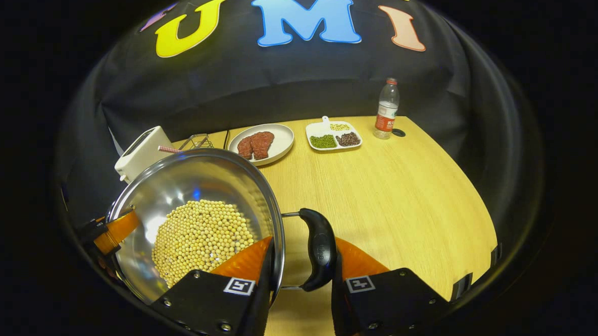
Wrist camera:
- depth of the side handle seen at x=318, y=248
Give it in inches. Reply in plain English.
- Measured from the camera, the side handle seen at x=318, y=248 is 3.8 inches away.
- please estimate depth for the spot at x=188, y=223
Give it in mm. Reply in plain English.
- The estimated depth of the spot at x=188, y=223 from the camera is 173 millimeters.
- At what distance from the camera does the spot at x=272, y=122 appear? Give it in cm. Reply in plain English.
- From where the picture was taken, the spot at x=272, y=122 is about 58.9 centimeters away.
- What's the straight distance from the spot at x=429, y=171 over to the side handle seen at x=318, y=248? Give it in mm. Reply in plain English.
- The spot at x=429, y=171 and the side handle seen at x=318, y=248 sit about 415 millimeters from each other.
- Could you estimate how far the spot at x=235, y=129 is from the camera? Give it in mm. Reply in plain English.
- The spot at x=235, y=129 is at a depth of 586 millimeters.
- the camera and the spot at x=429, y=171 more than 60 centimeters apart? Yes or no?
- no
